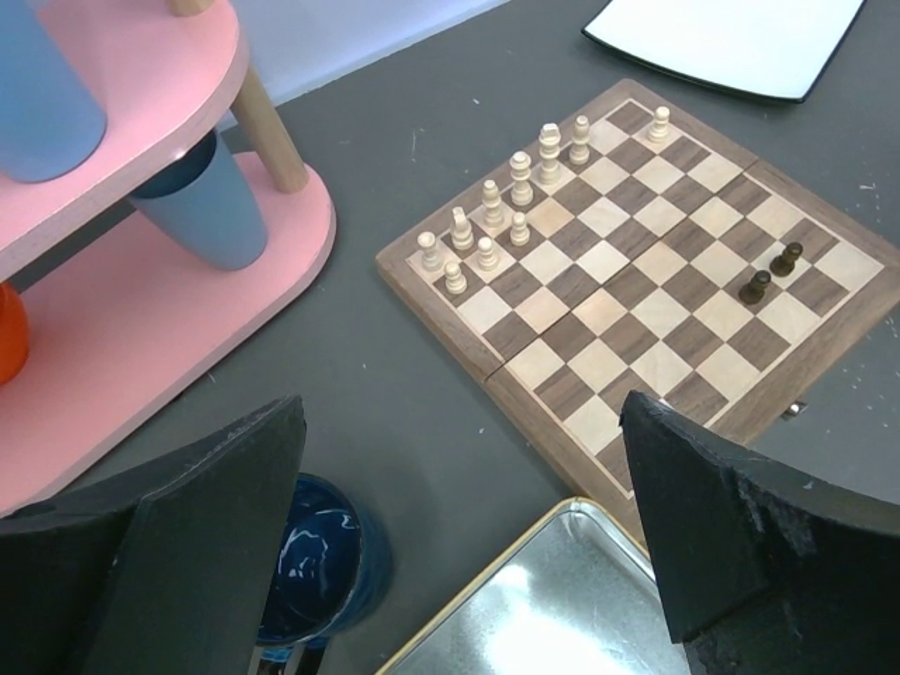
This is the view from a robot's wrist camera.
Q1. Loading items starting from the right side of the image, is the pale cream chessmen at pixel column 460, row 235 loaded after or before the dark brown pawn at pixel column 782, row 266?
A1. after

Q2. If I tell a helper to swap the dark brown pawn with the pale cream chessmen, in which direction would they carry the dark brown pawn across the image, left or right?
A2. left

